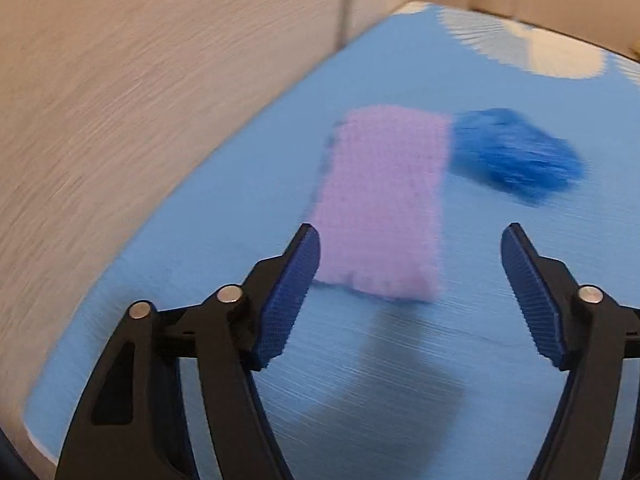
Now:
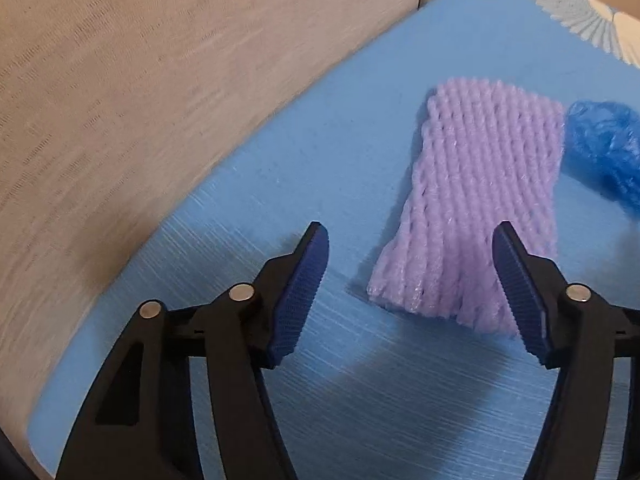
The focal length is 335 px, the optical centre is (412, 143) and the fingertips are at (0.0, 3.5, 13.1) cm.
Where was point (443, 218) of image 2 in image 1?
[345, 218]
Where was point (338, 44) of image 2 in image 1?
[259, 92]
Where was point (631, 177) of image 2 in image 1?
[517, 169]
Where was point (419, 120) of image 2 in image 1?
[327, 145]
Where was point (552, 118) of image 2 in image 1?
[440, 129]
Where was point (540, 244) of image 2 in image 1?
[424, 230]
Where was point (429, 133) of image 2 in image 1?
[336, 155]
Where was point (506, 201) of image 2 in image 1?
[398, 200]
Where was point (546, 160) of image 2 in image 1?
[433, 164]
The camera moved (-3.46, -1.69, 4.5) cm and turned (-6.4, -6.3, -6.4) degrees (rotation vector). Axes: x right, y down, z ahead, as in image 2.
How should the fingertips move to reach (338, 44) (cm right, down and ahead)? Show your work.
Same point in image 1: (259, 92)
Lens distortion: too large to triangulate
Depth by eye: about 20.0 cm
Right of the camera: about -4.6 cm
Down from the camera: about -6.3 cm
Offset = (right, down, depth) - fingertips = (-4.6, -6.3, 20.0) - (0.0, 3.5, 13.1) = (-4.6, -9.8, 6.9) cm
Is that point where the fingertips would close? no
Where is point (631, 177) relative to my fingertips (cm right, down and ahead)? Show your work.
Same point in image 1: (517, 169)
Lens distortion: too large to triangulate
Depth by eye: about 16.5 cm
Right of the camera: about 12.8 cm
Down from the camera: about 2.0 cm
Offset = (right, down, depth) - fingertips = (12.8, 2.0, 16.5) - (0.0, 3.5, 13.1) = (12.8, -1.5, 3.4) cm
Is that point where the fingertips would close? no
